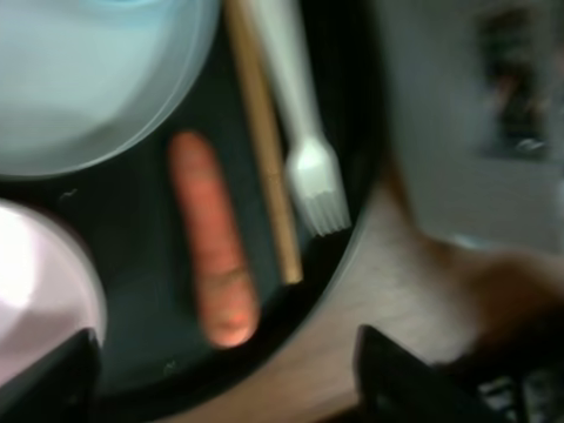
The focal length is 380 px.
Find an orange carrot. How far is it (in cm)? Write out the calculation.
Location: (225, 291)
Edges: (193, 133), (236, 346)
Apparent size = √((236 − 193)² + (346 − 133)²) = 217 px
Real size ≈ 12.3 cm
Depth = focal length × real size / apparent size = 380 × 12.3 / 217 = 21.5 cm
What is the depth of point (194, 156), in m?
0.205
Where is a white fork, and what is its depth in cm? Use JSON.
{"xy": [314, 175], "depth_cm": 23.0}
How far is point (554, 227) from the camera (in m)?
0.161
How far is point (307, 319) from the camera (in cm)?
23.8
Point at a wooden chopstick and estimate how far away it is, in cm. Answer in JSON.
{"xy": [259, 105], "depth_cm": 21.8}
